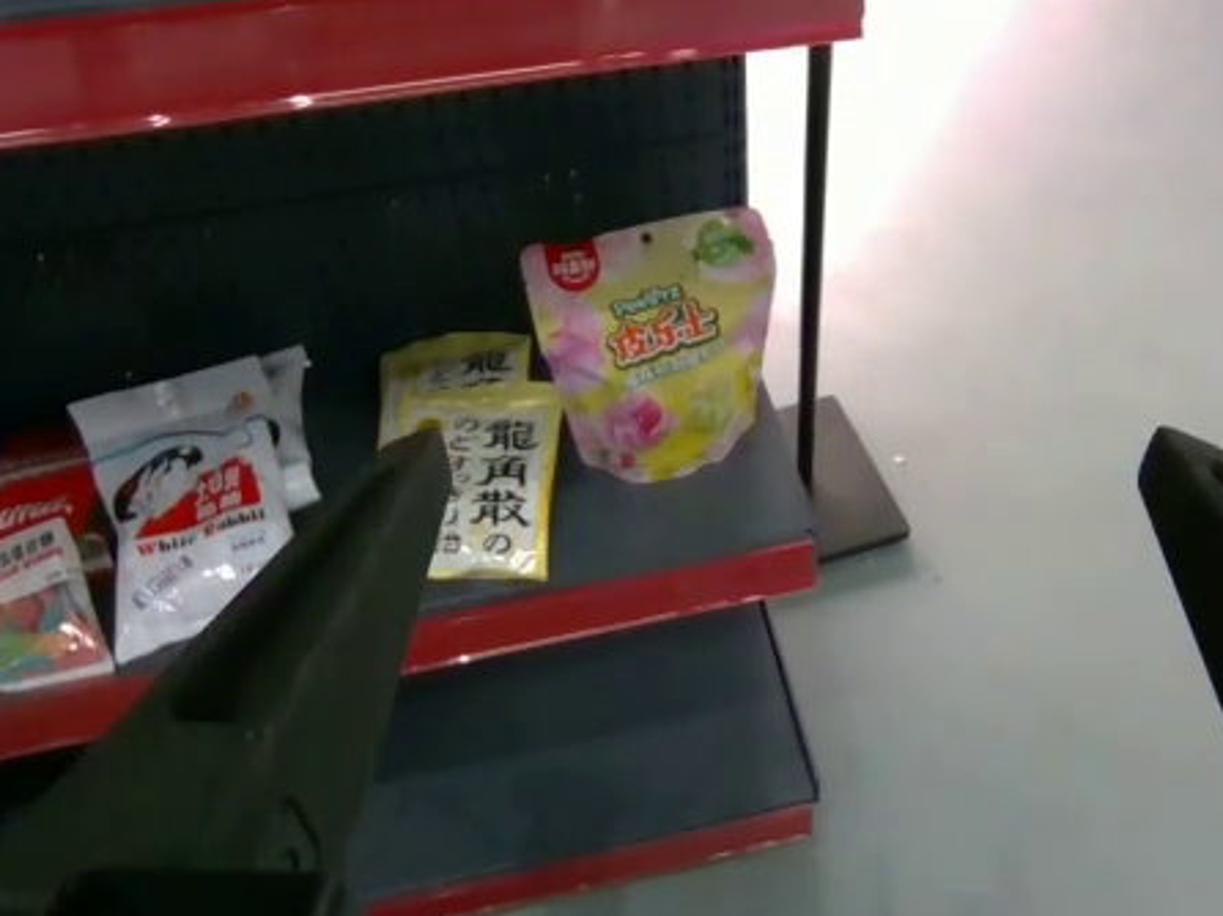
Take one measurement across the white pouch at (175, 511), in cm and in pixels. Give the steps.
True size ~ 11.7 cm
Endpoints: (116, 523), (280, 492)
Size in pixels = sqrt((280 - 116)**2 + (523 - 492)**2) = 167 px
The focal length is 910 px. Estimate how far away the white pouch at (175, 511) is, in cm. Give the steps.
Distance from the camera = focal length * true size / size in pixels = 910 * 11.7 / 167 = 63.8 cm
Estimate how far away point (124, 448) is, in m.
0.696
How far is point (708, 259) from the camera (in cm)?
61.8
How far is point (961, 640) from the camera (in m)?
1.246
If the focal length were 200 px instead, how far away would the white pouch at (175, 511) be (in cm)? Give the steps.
Distance from the camera = focal length * true size / size in pixels = 200 * 11.7 / 167 = 14.0 cm
